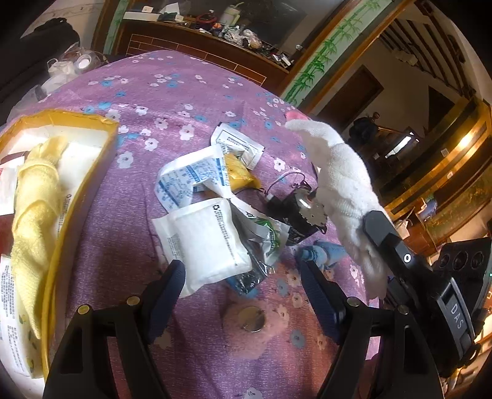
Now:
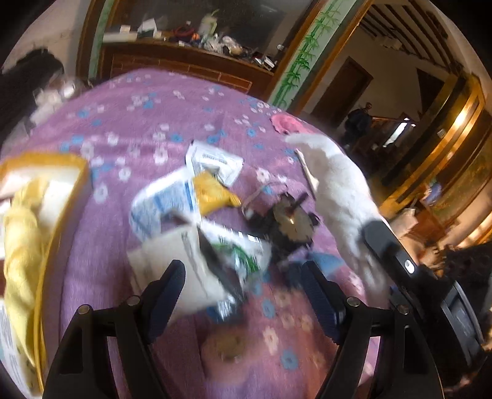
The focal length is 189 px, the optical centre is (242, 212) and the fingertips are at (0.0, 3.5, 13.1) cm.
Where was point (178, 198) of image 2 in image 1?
[212, 171]
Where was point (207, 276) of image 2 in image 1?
[236, 246]
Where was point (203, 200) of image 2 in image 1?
[231, 178]
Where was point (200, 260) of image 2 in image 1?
[231, 231]
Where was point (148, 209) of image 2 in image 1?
[180, 178]
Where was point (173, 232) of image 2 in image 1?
[204, 203]
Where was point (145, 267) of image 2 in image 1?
[172, 235]
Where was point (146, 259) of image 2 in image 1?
[173, 228]
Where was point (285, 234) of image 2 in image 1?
[304, 217]
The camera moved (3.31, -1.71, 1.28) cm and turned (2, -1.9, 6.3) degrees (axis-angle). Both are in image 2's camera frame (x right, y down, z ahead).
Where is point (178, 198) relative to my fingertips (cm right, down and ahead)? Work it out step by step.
In image 1: (212, 171)
Lens distortion: small
Corrected for the turn = (212, 171) rotated by (-2, 1.9, -6.3) degrees = (215, 181)
Shift in x = 215 - 178 = 37 px
Pixels from centre = 215 - 242 = -27 px
Depth = (focal length * move right - pixels from centre * move ahead) / shift = (189 * 3.31 - (-27) * 1.28) / 37 = (625.59 - (-34.56)) / 37 = 660.15 / 37 = 17.8 cm
Right of the camera ~ -6.3 cm
Down from the camera ~ -1.4 cm
From the fingertips = (right, down, depth) - fingertips = (-6.3, -1.4, 17.8) - (0.0, 3.5, 13.1) = (-6.3, -4.9, 4.7) cm
Between the fingers? no
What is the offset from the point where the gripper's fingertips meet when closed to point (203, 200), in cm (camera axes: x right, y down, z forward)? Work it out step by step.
In image 1: (231, 178)
Lens distortion: small
Corrected for the turn = (231, 178) rotated by (-2, 1.9, -6.3) degrees = (234, 186)
Shift in x = 234 - 203 = 31 px
Pixels from centre = 234 - 242 = -8 px
Depth = (focal length * move right - pixels from centre * move ahead) / shift = (189 * 3.31 - (-8) * 1.28) / 31 = (625.59 - (-10.24)) / 31 = 635.83 / 31 = 20.5 cm
Right of the camera = (x - centre x) * depth / focal length = (203 - 242) * 20.5 / 189 = -4.2 cm
Down from the camera = (y - centre y) * depth / focal length = (200 - 212) * 20.5 / 189 = -1.3 cm
From the fingertips = (right, down, depth) - fingertips = (-4.2, -1.3, 20.5) - (0.0, 3.5, 13.1) = (-4.2, -4.8, 7.4) cm
Between the fingers? no
